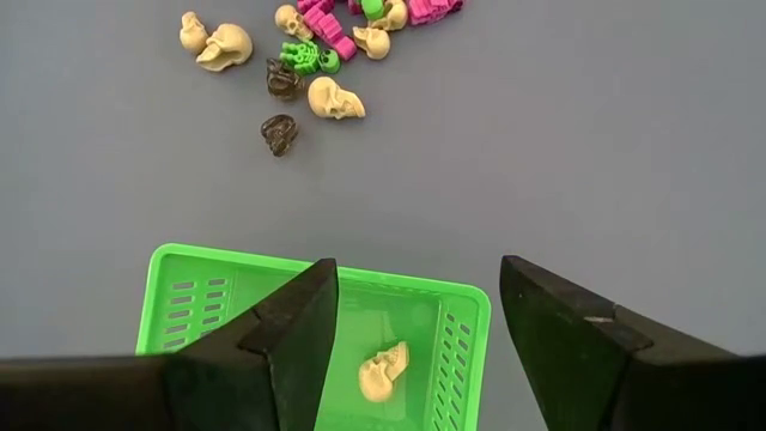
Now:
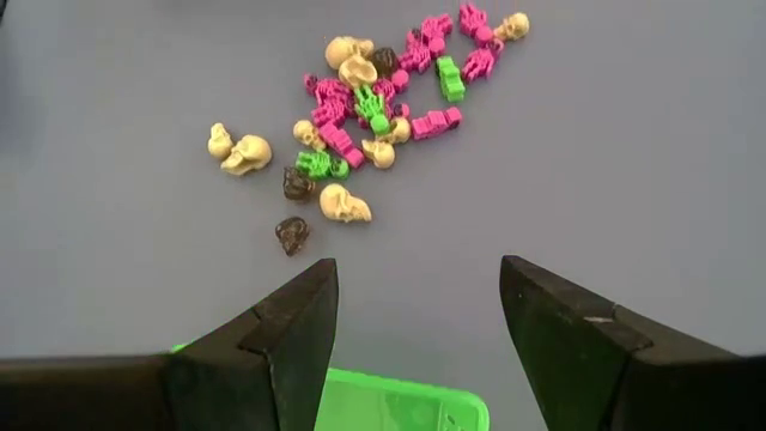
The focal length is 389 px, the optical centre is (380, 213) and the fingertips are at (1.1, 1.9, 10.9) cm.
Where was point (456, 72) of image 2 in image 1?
out of view
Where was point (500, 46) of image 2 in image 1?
out of view
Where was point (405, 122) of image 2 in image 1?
[401, 4]
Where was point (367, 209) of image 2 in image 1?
[360, 103]
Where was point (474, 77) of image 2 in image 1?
out of view
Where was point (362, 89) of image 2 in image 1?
out of view
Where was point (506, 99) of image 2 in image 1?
out of view
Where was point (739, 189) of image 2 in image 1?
out of view
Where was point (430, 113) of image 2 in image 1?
out of view
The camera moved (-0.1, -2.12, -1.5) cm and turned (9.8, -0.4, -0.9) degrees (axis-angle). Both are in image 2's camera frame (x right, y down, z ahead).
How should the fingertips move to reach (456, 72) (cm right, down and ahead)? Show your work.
Match in image 1: out of view, so can't triangulate
Depth by eye ≈ 25.5 cm
Right of the camera = (x - centre x) × depth / focal length = (456 - 380) × 25.5 / 389 = 5.0 cm
Down from the camera = (y - centre y) × depth / focal length = (72 - 213) × 25.5 / 389 = -9.2 cm
From the fingertips = (right, down, depth) - fingertips = (5.0, -9.2, 25.5) - (1.1, 1.9, 10.9) = (3.9, -11.1, 14.6) cm
Is that point where the fingertips would close? no
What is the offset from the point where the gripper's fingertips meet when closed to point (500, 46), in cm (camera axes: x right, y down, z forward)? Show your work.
Match in image 1: out of view, so can't triangulate
Depth by eye ≈ 26.4 cm
Right of the camera ≈ 8.2 cm
Down from the camera ≈ -11.5 cm
From the fingertips = (right, down, depth) - fingertips = (8.2, -11.5, 26.4) - (1.1, 1.9, 10.9) = (7.1, -13.4, 15.5) cm
Is that point where the fingertips would close? no
